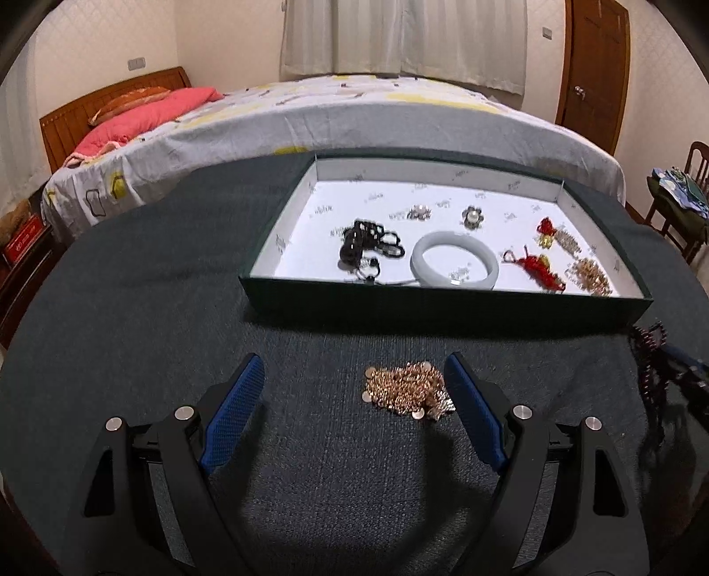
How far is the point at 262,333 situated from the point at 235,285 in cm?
5.4

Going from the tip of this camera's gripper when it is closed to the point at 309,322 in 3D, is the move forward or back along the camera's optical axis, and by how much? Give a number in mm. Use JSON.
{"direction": "forward", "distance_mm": 40}

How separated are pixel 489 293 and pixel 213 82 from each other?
7.521 ft

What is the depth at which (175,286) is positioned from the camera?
19.7cm

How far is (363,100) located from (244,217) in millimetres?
375

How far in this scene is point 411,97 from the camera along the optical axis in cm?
50.2

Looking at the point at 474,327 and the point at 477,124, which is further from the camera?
the point at 477,124

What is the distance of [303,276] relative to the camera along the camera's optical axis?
0.199 meters

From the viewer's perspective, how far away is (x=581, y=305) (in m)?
0.134

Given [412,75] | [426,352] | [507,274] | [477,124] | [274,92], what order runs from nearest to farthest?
[426,352], [507,274], [477,124], [274,92], [412,75]

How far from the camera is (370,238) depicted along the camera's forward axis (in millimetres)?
211

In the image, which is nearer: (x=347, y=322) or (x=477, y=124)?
(x=347, y=322)

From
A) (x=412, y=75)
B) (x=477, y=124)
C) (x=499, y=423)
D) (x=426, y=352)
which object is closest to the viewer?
(x=499, y=423)

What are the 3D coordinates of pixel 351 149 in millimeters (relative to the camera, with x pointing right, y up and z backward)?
(-6, 248, -452)

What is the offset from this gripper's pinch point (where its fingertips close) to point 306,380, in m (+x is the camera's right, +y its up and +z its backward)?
(-0.026, -0.017, -0.012)

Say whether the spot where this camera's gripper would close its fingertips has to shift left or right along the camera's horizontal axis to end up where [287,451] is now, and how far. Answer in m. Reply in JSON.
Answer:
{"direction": "left", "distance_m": 0.033}

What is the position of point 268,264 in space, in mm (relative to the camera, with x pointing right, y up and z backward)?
(-62, 16, -191)

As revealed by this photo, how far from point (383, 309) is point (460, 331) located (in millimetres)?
52

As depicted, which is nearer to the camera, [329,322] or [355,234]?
[329,322]

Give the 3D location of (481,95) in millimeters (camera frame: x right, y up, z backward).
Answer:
(754, 1137, -1211)

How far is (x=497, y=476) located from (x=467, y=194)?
28.2 cm

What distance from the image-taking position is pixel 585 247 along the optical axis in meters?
0.221

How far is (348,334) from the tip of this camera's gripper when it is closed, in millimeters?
33

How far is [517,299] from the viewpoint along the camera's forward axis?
0.138 meters

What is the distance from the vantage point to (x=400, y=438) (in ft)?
0.390

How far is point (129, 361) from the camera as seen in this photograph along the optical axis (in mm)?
145

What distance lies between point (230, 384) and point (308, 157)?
1.438ft
